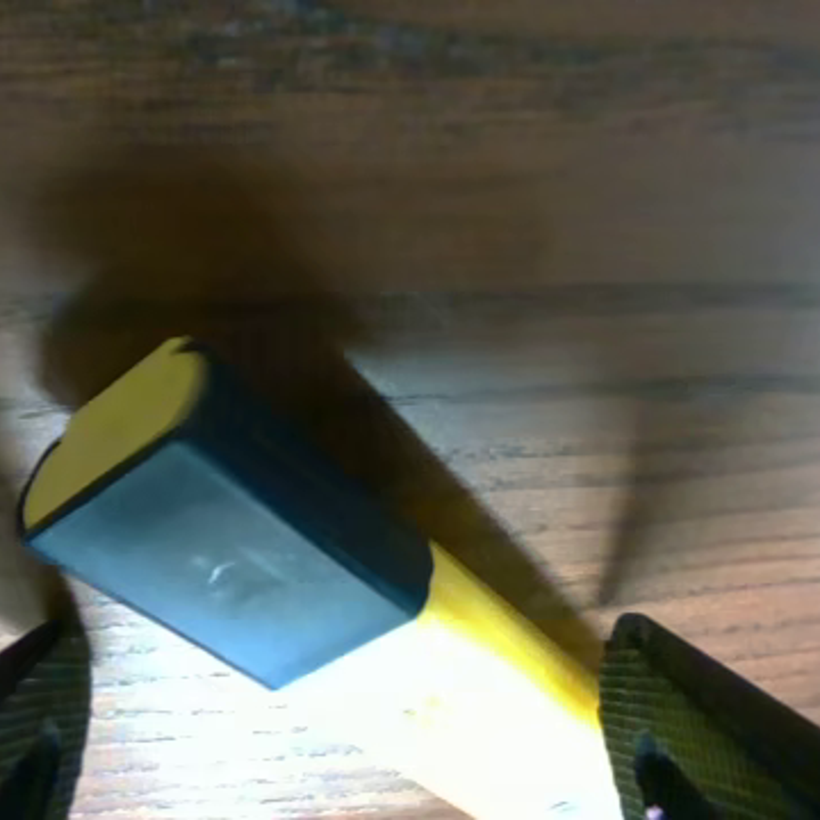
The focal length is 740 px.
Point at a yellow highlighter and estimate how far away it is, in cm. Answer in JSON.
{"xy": [190, 509], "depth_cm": 6.1}
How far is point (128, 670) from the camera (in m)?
0.101
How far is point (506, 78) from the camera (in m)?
0.060
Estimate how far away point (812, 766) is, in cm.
6.1
